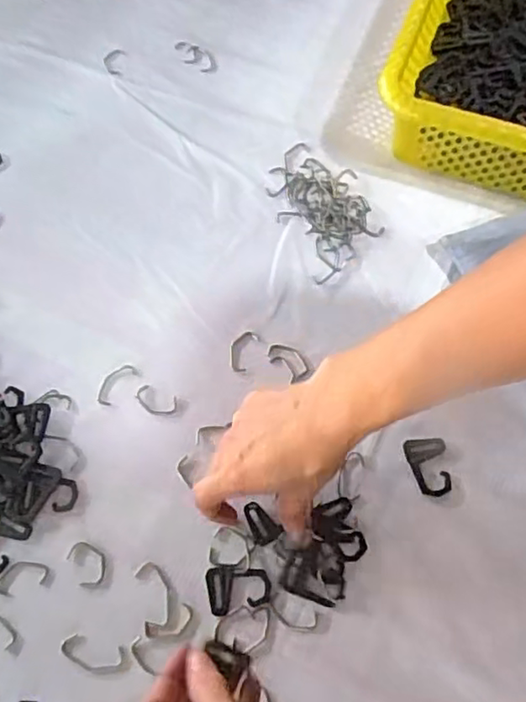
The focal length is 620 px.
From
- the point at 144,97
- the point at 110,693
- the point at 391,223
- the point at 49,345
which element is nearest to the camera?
the point at 110,693

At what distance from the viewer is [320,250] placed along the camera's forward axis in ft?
1.750

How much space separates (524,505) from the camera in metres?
0.446

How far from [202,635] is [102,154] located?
419 millimetres

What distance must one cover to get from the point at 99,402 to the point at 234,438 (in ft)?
0.451

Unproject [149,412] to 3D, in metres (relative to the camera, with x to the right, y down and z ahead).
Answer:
(-0.087, 0.047, 0.470)

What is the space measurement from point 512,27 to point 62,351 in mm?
533

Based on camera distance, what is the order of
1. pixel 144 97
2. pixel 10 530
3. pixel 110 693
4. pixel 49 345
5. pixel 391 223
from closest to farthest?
pixel 110 693, pixel 10 530, pixel 49 345, pixel 391 223, pixel 144 97

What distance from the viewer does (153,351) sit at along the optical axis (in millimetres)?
491

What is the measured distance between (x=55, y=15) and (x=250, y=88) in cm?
23.6

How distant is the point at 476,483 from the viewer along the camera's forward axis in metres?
0.452

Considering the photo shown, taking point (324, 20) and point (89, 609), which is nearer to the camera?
point (89, 609)

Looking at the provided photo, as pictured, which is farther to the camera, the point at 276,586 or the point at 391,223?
the point at 391,223

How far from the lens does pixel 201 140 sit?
580 mm

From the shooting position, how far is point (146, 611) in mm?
414

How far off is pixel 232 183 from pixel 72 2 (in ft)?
0.993

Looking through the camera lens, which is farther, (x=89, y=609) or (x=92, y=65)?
(x=92, y=65)

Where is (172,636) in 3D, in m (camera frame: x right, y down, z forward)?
(-0.059, 0.187, 0.407)

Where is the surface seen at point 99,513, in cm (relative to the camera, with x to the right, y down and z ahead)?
(-11.6, 11.5, 44.0)

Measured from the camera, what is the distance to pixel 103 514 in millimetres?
439

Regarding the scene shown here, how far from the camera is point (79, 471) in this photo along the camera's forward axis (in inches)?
17.77

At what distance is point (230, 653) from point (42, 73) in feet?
1.841

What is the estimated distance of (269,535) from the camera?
43.3cm
